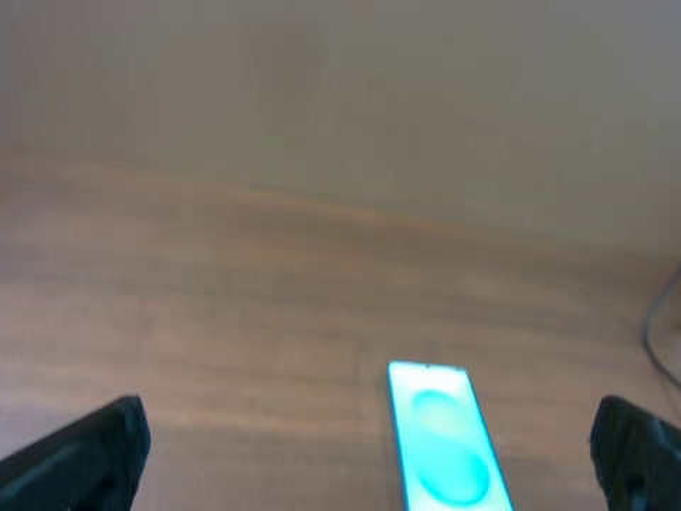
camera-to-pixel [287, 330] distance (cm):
39.0
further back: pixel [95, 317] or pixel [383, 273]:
pixel [383, 273]
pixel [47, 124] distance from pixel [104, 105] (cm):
7.4
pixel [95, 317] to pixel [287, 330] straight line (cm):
14.5
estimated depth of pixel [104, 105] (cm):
56.3
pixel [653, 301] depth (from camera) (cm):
56.2
